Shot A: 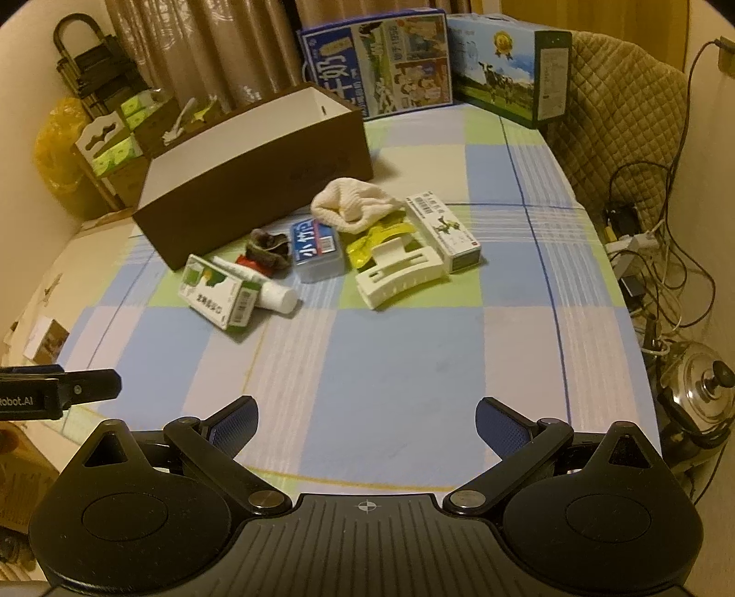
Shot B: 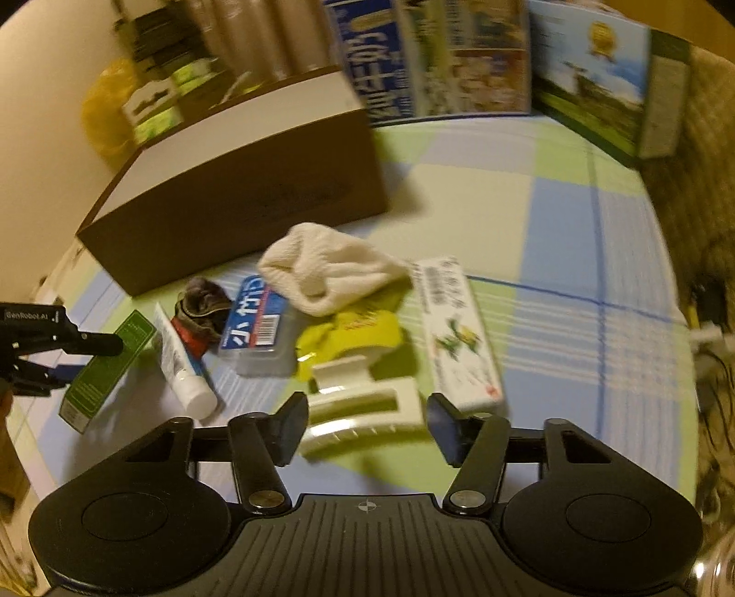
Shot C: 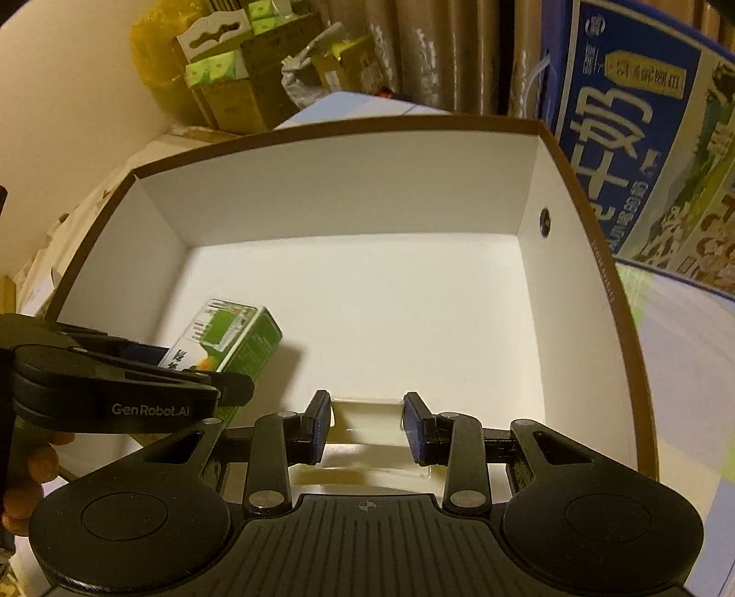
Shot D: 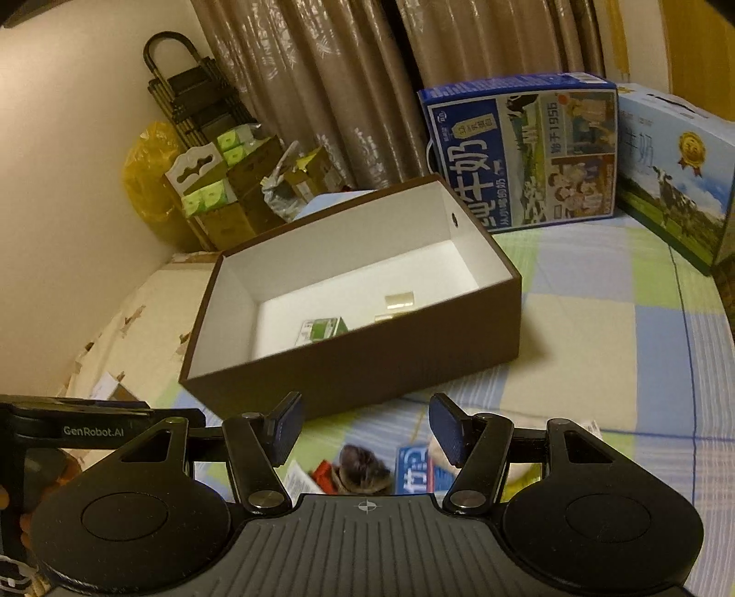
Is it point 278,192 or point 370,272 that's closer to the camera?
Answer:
The nearer one is point 370,272.
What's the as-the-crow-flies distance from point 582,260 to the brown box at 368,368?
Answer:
Approximately 33.5 cm.
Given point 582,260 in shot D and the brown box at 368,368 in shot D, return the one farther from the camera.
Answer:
Point 582,260 in shot D.
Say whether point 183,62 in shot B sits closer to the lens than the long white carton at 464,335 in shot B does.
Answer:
no
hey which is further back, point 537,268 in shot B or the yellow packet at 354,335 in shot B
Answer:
That's point 537,268 in shot B.
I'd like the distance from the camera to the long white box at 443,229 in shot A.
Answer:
36.5 cm.
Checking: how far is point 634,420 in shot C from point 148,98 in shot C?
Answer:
Around 178.5 cm, point to point.
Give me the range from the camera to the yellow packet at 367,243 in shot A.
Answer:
37.8 cm.
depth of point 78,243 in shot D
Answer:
Its depth is about 117.7 cm.
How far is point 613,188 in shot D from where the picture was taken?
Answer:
It's roughly 40.1 cm from the lens.
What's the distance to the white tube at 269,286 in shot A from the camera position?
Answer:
35.6 cm from the camera.
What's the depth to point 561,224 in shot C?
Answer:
About 16.3 cm from the camera.
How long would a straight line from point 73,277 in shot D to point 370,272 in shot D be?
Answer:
roughly 156.8 cm
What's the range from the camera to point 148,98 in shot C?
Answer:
It's roughly 107.3 cm from the lens.
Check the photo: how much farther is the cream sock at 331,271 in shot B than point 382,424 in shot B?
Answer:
Around 4.7 cm deeper.
